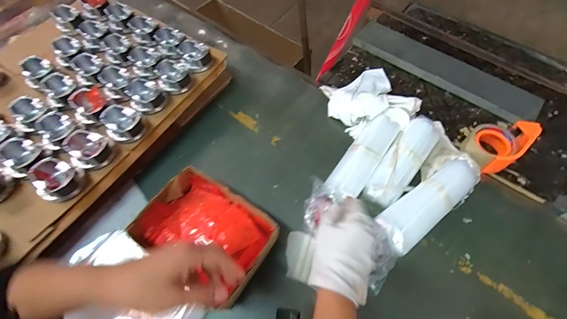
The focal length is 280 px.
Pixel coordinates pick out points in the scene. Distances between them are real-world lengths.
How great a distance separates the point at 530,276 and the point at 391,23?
697mm

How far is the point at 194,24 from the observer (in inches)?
33.09

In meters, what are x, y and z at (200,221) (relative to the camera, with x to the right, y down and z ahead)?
(-0.146, 0.108, 0.491)

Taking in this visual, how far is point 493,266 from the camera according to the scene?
504 millimetres

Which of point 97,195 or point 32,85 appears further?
point 32,85

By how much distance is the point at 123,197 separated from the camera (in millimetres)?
566

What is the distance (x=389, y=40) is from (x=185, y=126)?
56.7 centimetres

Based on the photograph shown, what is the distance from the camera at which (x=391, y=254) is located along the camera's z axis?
18.68 inches

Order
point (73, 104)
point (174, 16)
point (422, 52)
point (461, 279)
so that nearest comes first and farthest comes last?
point (461, 279)
point (73, 104)
point (422, 52)
point (174, 16)

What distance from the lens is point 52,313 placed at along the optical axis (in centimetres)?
26.8

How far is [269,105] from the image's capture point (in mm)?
686

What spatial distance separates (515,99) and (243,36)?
0.95 m

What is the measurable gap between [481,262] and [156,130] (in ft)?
2.22

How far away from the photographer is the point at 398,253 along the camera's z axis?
0.48 m

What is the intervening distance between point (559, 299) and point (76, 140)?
902mm

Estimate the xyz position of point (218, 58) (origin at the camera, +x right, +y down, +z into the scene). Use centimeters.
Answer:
(-15.1, -23.3, 64.4)

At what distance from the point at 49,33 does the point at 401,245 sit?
1.01 meters

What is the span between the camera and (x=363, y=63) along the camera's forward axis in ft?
2.46

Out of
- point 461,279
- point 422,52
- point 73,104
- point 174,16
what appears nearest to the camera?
point 461,279

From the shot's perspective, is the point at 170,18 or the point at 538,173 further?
the point at 170,18

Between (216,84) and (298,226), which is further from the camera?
(216,84)

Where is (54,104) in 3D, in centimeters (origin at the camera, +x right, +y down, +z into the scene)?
(-46.9, -11.3, 57.0)

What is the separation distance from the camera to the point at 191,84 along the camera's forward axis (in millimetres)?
615
